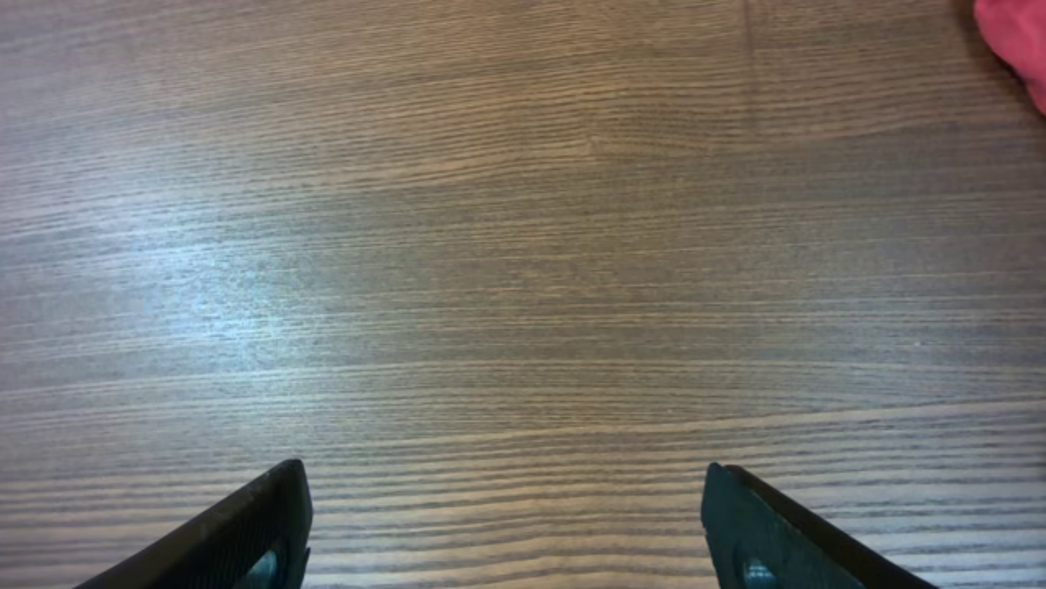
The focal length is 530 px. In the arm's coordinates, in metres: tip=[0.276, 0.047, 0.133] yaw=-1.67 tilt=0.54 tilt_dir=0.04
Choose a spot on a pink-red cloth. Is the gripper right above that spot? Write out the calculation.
Pink-red cloth: at (1010, 33)
Where the gripper would land: (545, 403)
Gap right in the image ≈ 0.196 m
Gap up in the image ≈ 0.158 m
Image right, in the arm's axes = (cos(yaw), sin(yaw)) = (cos(-1.67), sin(-1.67)) = (-0.099, -0.995)
Image up, in the arm's axes = (-sin(yaw), cos(yaw)) = (0.995, -0.099)
Move = gap right × image right + gap up × image up = 0.196 × (-0.099, -0.995) + 0.158 × (0.995, -0.099) = (0.138, -0.211) m
Goal = tip + move = (0.276, 0.047) + (0.138, -0.211) = (0.414, -0.164) m
Distance to move = √(0.138² + (-0.211)²) = 0.252 m
Lined up (within 0.02 m)? 0.252 ≥ 0.02, so no
